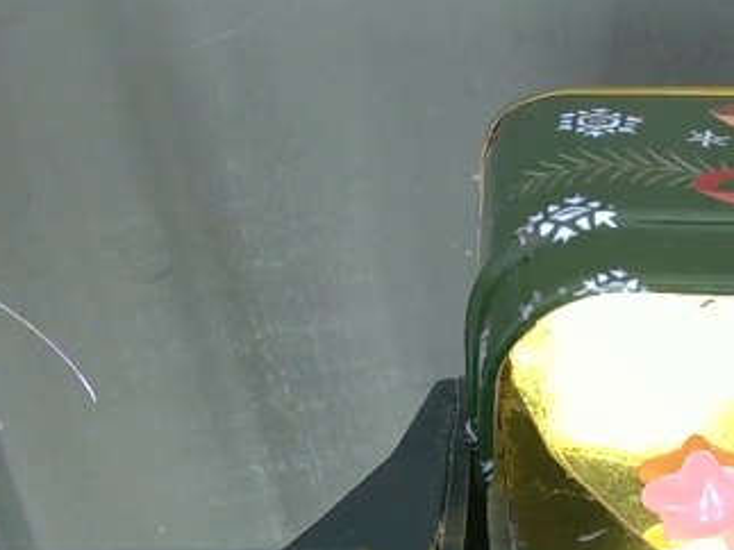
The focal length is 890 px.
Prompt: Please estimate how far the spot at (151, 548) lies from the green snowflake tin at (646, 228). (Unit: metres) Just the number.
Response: 0.198

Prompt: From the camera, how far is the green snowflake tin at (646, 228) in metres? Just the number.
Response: 0.096

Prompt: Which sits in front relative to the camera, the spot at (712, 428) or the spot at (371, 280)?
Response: spot at (712, 428)

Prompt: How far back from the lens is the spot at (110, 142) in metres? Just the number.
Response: 0.221

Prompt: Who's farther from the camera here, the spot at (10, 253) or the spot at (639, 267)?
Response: spot at (10, 253)

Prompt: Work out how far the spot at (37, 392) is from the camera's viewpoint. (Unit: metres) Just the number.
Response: 0.242

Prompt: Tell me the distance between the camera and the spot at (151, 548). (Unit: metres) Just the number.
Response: 0.253

